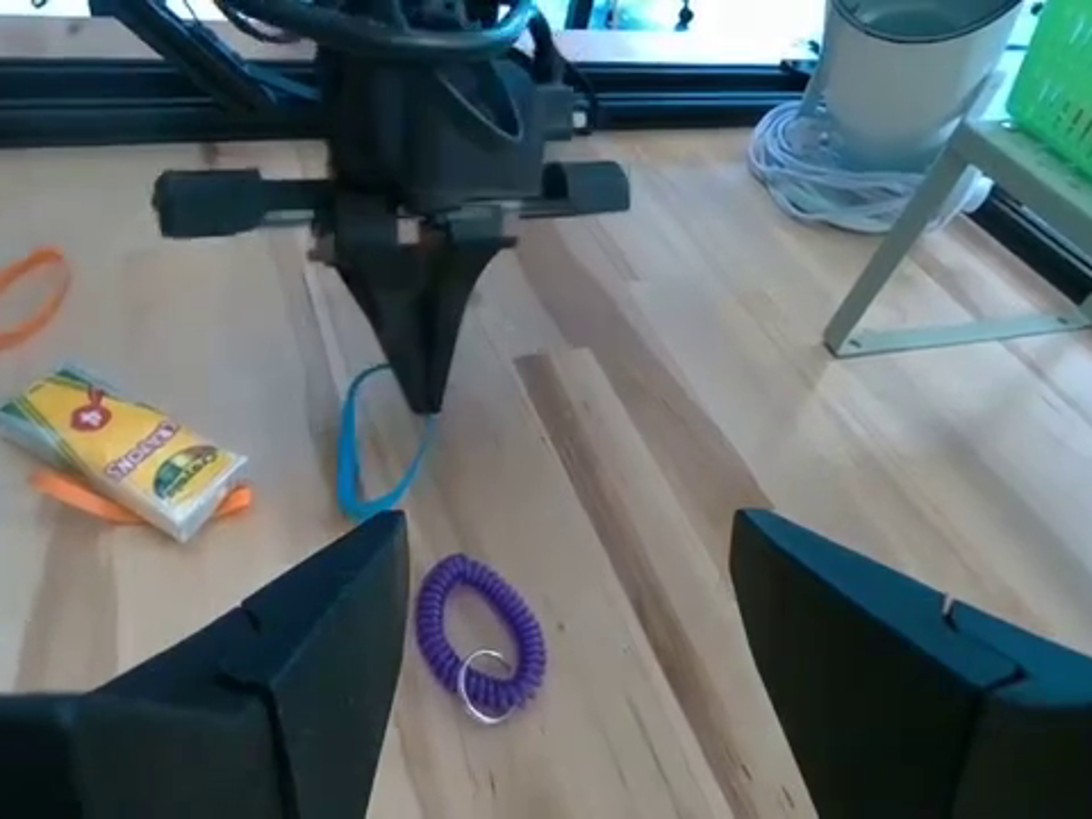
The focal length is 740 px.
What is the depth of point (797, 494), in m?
0.34
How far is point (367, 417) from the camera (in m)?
0.33
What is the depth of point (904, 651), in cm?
6.7
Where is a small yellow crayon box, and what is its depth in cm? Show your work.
Location: (126, 451)
Edge pixels: (16, 395), (227, 507)
Span in the image = √((227 − 16)² + (507 − 395)²) = 239 px
True span ≈ 9.8 cm
Distance = focal length × true span / span in the image = 740 × 9.8 / 239 = 30.3 cm
